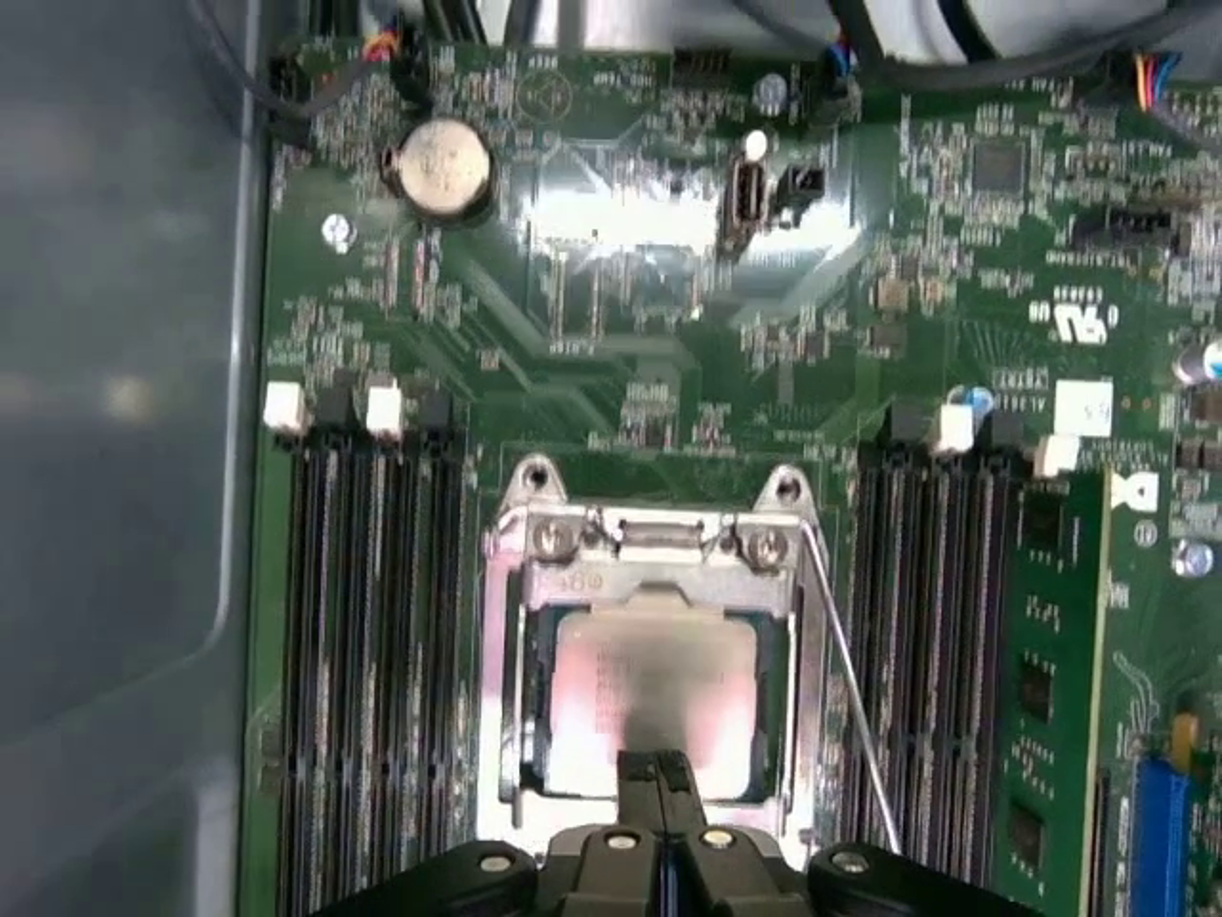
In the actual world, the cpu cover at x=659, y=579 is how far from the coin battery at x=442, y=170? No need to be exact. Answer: Roughly 10cm in a straight line.
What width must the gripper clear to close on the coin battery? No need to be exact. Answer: Approximately 2cm.
